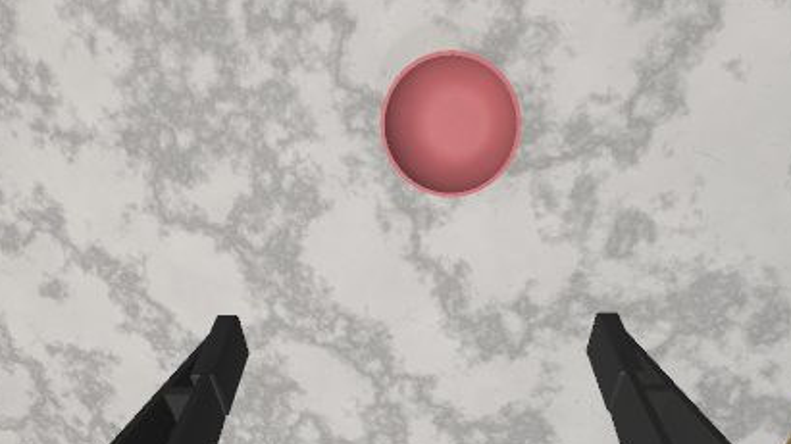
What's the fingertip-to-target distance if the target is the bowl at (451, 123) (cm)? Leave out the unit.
27.7
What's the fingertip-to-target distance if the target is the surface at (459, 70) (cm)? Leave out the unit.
27.5
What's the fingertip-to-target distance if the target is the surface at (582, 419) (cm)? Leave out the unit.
36.4
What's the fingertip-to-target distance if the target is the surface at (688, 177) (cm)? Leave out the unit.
31.2
